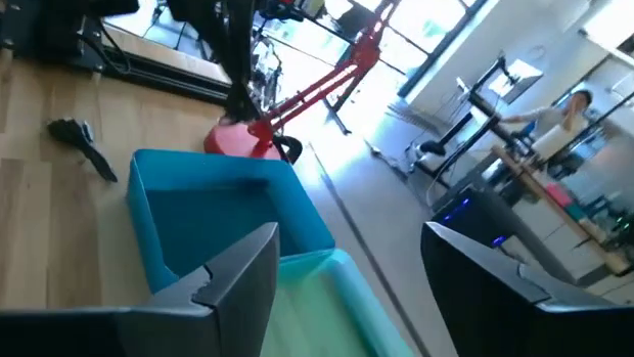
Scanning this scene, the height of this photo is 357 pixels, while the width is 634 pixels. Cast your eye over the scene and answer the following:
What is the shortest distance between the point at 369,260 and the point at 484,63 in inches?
136.60

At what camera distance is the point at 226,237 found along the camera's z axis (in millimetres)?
483

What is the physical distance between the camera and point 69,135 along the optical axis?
1.445ft

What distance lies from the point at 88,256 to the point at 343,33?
286.0cm

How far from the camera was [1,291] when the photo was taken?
0.302m

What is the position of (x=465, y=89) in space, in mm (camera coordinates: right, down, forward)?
(1481, -885, 3245)

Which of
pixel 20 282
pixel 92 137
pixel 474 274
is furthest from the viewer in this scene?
pixel 92 137

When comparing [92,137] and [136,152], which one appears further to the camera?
[92,137]

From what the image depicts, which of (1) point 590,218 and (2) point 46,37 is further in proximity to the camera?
(1) point 590,218

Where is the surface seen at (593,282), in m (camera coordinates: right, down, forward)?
(2.007, 0.757, 2.330)

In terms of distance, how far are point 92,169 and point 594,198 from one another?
11.260 ft

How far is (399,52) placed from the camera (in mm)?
4655

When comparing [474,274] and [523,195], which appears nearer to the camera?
[474,274]

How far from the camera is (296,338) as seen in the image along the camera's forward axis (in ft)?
1.413

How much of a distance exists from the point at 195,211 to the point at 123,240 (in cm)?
10.9

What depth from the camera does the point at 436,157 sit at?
366.6 centimetres

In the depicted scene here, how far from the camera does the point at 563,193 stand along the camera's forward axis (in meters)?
2.484

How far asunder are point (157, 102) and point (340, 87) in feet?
1.101

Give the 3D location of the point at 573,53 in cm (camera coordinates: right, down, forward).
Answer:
(287.2, -140.0, 360.6)

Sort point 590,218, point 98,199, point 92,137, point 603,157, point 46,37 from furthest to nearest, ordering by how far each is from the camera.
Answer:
point 603,157 > point 590,218 > point 46,37 > point 92,137 > point 98,199

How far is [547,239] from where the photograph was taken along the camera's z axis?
2742 millimetres

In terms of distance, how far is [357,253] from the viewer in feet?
6.982

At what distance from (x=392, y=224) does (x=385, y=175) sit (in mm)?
729
